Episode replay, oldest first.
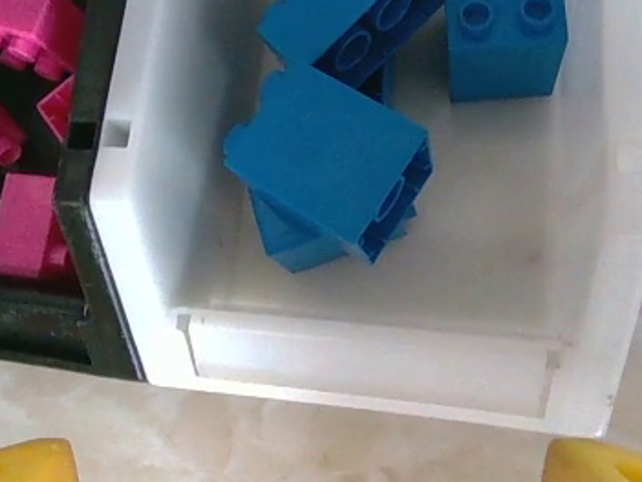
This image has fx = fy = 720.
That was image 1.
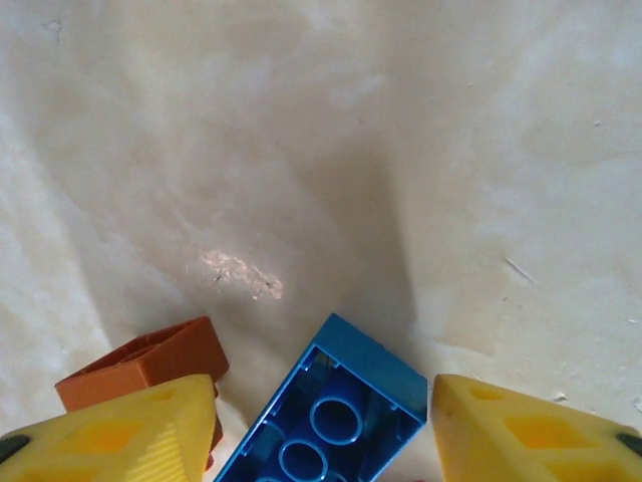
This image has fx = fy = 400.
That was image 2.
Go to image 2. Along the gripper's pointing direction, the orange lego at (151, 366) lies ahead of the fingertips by 0.8 cm.
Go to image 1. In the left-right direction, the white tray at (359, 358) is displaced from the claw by 1.3 cm to the right.
